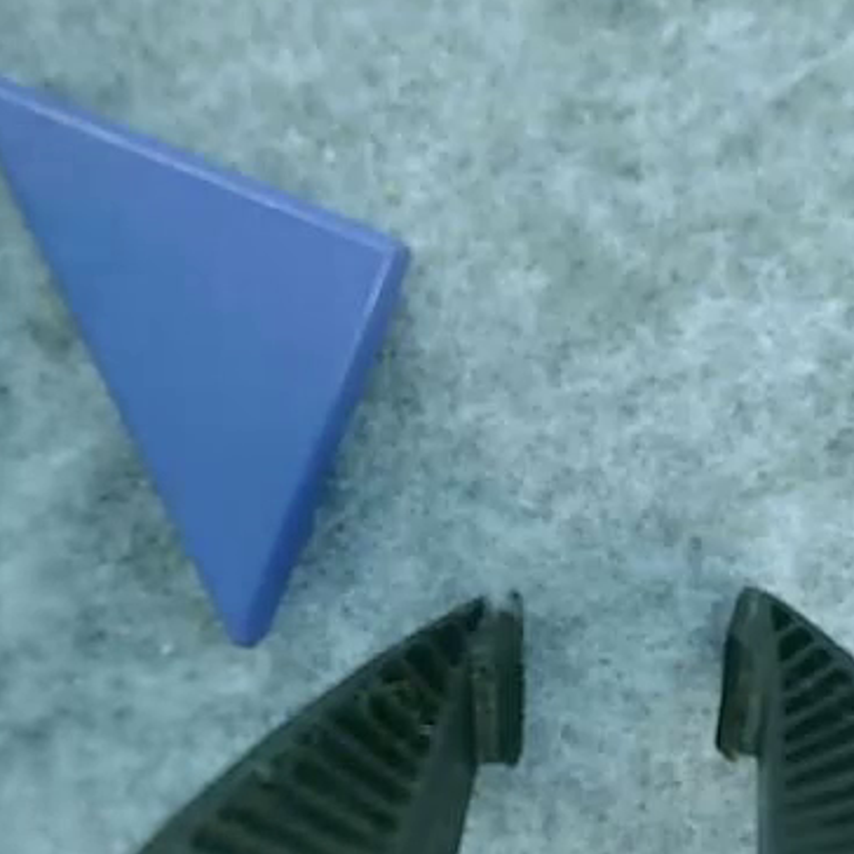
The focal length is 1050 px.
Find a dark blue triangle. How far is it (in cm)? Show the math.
Location: (228, 301)
Edge pixels: (99, 364), (371, 232)
Span in pixels = √((371 - 99)² + (364 - 232)²) = 302 px
True span ≈ 3.0 cm
Distance from the camera = focal length · true span / span in pixels = 1050 · 3.0 / 302 = 10.4 cm
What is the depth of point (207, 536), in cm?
10.9
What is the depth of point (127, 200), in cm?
10.5
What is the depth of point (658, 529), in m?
0.119
